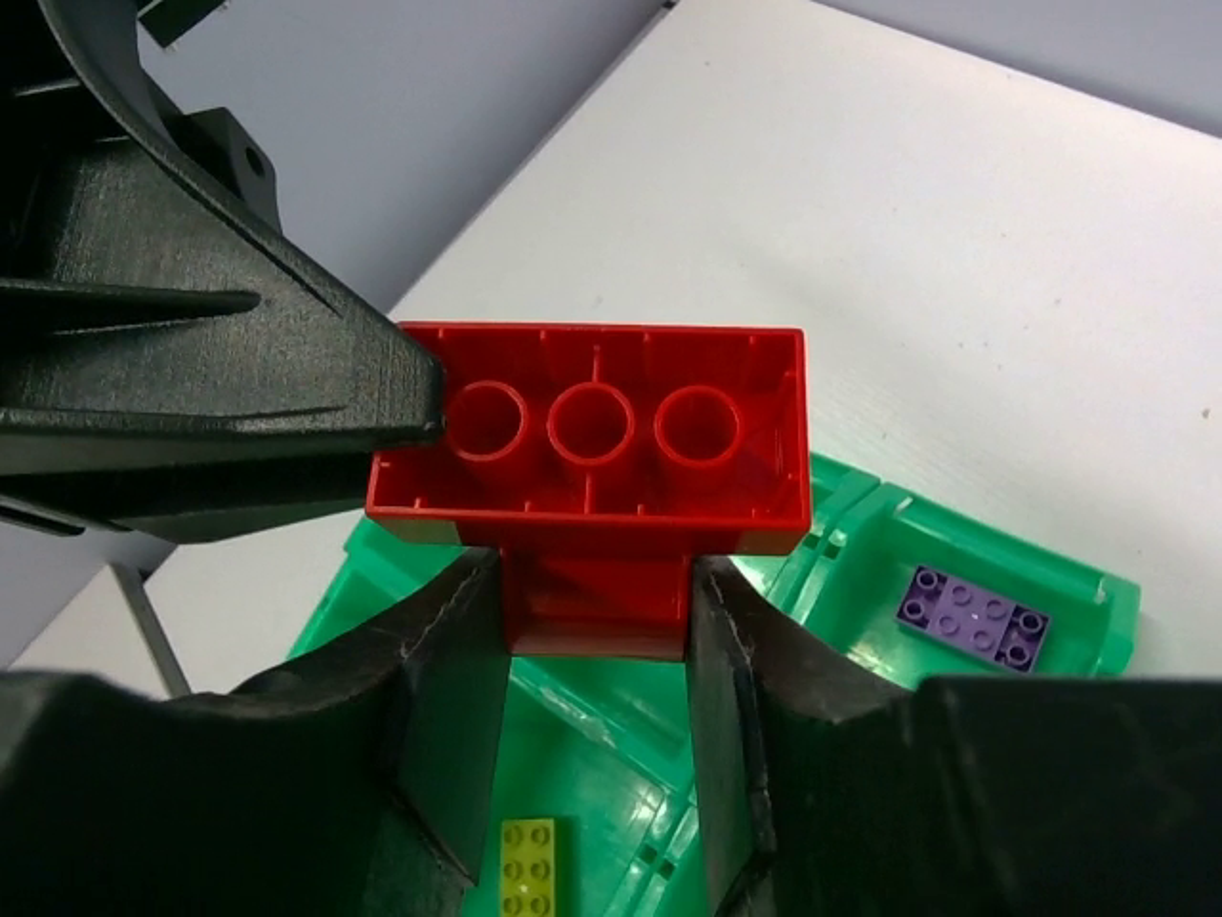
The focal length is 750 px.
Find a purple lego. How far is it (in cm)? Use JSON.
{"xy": [965, 616], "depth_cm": 35.6}
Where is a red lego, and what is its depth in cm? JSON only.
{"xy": [608, 453], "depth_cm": 10.8}
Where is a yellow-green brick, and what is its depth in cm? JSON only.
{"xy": [527, 839], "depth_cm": 39.4}
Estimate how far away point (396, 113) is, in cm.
57.8
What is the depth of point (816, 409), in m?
0.446
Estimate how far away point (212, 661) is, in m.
0.555
